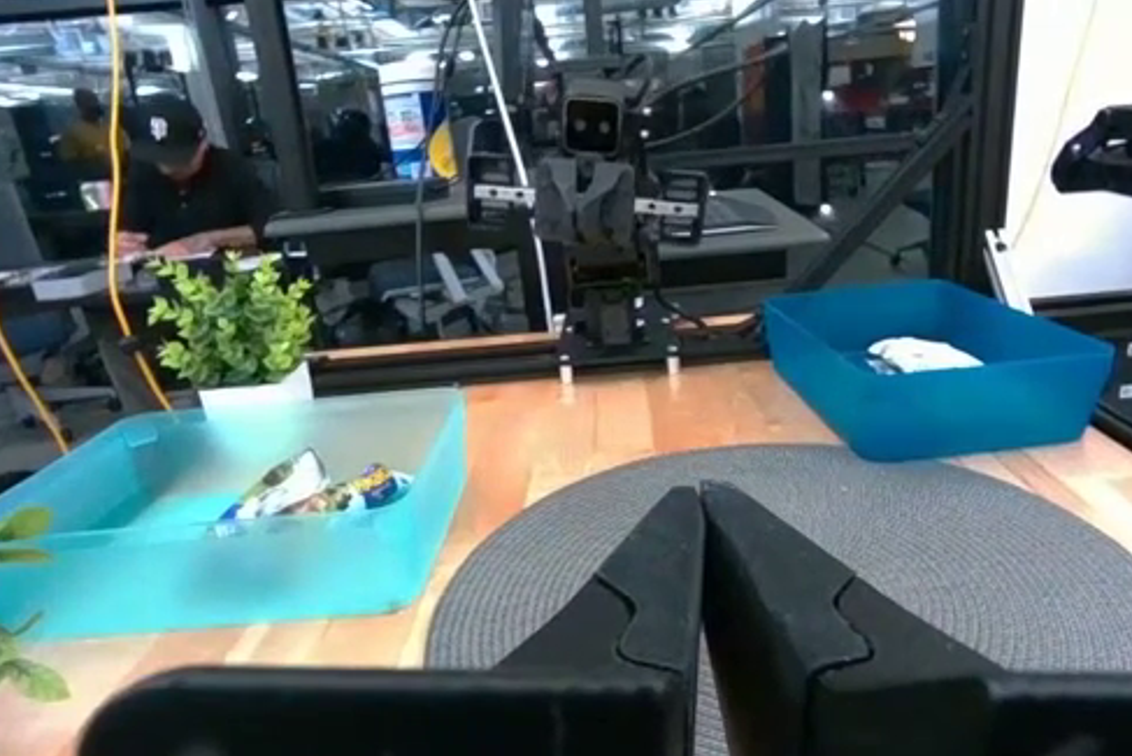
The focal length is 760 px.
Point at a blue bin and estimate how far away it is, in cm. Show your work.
Location: (1016, 403)
Opposite edges: (789, 382), (1111, 350)
Size in pixels = sqrt((1111 - 789)^2 + (382 - 350)^2) = 324 px
Physical size ≈ 23.9 cm
Depth = focal length * physical size / size in pixels = 760 * 23.9 / 324 = 56.1 cm
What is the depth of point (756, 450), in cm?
56.9
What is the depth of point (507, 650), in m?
0.38
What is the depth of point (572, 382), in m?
0.76
